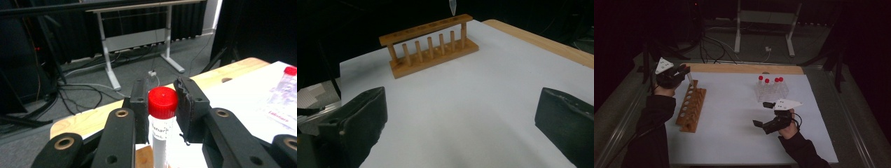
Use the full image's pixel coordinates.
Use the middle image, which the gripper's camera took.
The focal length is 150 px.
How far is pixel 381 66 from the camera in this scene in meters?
0.423

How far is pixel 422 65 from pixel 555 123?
33.3 centimetres

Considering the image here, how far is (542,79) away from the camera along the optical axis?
1.049 feet

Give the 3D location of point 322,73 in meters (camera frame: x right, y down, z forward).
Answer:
(-0.914, -0.074, 1.125)

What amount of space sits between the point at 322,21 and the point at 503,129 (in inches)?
15.42

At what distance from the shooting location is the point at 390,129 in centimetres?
26.3

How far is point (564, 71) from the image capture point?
332 millimetres

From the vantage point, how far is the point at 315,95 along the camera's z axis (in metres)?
1.335

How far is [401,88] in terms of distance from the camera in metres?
0.343

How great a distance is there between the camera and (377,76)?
387mm

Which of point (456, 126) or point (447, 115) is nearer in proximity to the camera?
point (456, 126)

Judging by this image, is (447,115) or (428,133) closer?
(428,133)

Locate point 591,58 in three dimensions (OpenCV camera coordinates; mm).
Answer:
(370, -64, 383)

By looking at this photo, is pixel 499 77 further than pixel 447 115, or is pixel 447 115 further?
pixel 499 77

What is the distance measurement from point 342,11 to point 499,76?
1.168 ft

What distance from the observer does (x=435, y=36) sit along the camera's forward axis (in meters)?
0.523

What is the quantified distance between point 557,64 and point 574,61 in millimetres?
40
